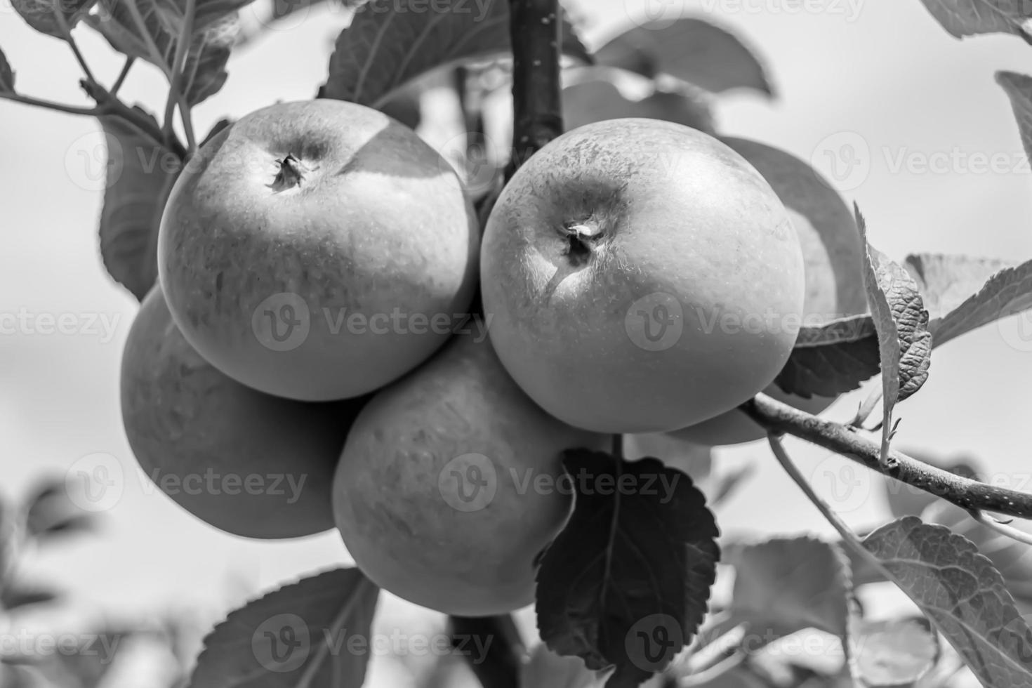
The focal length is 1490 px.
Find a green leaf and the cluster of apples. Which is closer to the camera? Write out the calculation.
Green leaf: pixel (134, 203), depth ≈ 44.8 cm
Cluster of apples: pixel (446, 368), depth ≈ 35.8 cm
Comparison: 35.8 < 44.8
Closer: cluster of apples
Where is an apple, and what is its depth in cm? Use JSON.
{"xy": [639, 276], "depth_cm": 31.8}
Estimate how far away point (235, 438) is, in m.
0.37
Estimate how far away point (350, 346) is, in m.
0.34
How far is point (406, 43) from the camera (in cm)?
41.3
